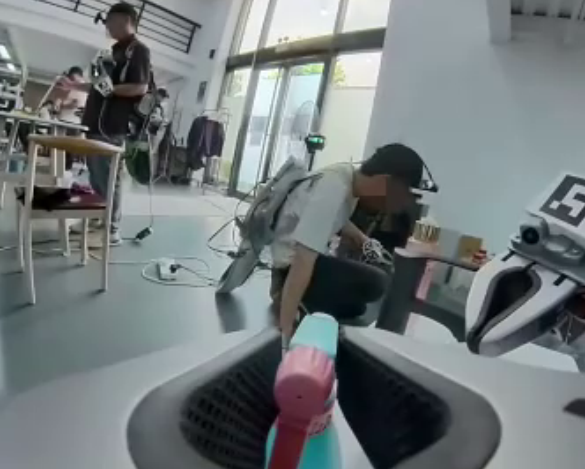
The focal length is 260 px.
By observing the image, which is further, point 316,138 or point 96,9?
point 96,9

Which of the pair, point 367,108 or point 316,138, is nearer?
point 316,138

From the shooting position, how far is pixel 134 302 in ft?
3.975

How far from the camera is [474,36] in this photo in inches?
75.33

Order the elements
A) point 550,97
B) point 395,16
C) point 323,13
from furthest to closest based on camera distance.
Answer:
point 323,13, point 395,16, point 550,97

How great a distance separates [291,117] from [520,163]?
3.221m

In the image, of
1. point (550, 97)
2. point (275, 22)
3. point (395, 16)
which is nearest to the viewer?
point (550, 97)

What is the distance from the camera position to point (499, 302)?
21.6cm

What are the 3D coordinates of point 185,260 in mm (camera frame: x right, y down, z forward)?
(-756, 191, 1848)

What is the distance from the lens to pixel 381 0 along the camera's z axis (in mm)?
2788

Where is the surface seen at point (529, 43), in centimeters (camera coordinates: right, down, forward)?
(226.1, -176.6, 158.5)

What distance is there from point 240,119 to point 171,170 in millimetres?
1697

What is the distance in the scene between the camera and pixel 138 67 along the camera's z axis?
1.451m

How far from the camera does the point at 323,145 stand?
265.2 cm

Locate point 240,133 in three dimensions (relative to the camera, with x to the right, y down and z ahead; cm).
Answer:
(-98.7, -186.7, 468.3)

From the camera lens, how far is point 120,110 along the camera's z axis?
1.537m

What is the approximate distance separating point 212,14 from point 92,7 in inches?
103.76

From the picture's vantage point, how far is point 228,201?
14.256 feet

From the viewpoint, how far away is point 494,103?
6.382ft

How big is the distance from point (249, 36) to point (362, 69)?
3.009 meters

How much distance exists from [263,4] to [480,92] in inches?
188.16

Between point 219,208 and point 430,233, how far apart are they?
11.870 feet
